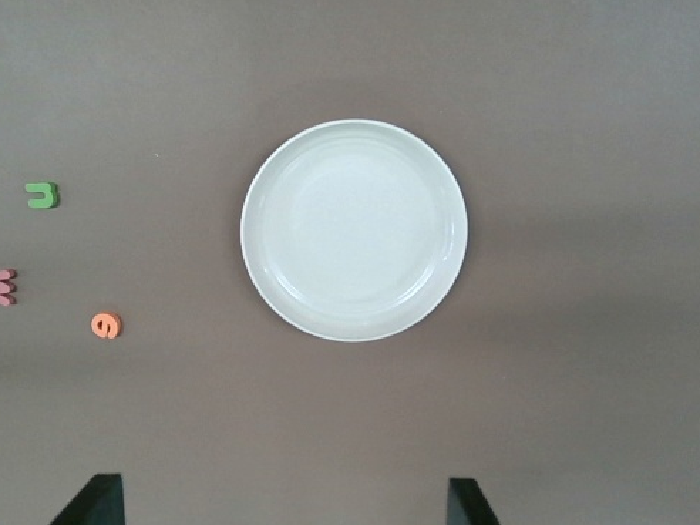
the beige plate at x=354, y=231 range from camera (cm): 50.4
distance camera to the surface at x=235, y=157 (cm): 49.0
Euclidean distance the beige plate at x=354, y=231 to the surface at x=235, y=157 (cm): 12.5
camera range to the surface at x=205, y=144 (cm): 48.7
the surface at x=158, y=356 depth value (cm): 53.6
camera depth of the surface at x=622, y=424 (cm): 55.8
the surface at x=214, y=352 to the surface at x=158, y=356 dist (cm): 5.6
